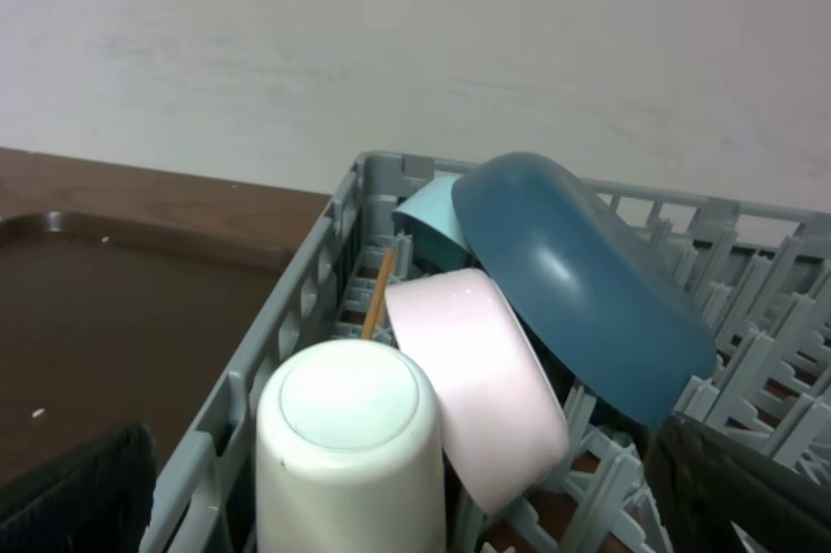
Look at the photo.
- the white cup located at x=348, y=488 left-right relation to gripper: left
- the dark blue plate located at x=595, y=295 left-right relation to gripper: right
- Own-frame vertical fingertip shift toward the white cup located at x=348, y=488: down
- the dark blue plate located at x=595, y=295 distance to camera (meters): 0.239
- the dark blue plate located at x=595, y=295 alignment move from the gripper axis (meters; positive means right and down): [0.096, 0.037]
